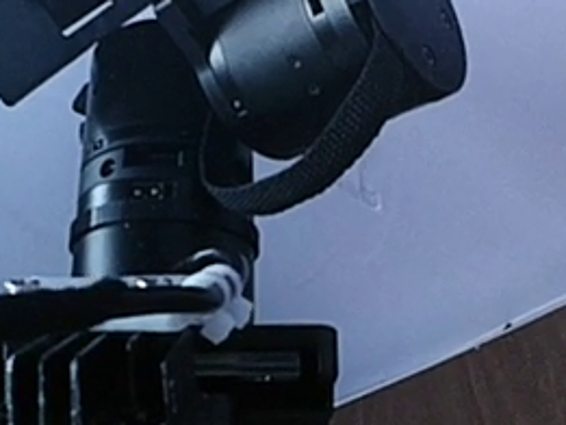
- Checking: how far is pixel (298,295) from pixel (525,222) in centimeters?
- 21.3 cm
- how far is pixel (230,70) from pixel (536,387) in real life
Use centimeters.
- 43.0 cm
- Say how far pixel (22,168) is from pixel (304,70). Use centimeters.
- 48.0 cm
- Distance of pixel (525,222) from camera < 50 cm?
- nope
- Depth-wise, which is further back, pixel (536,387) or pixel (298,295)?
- pixel (298,295)
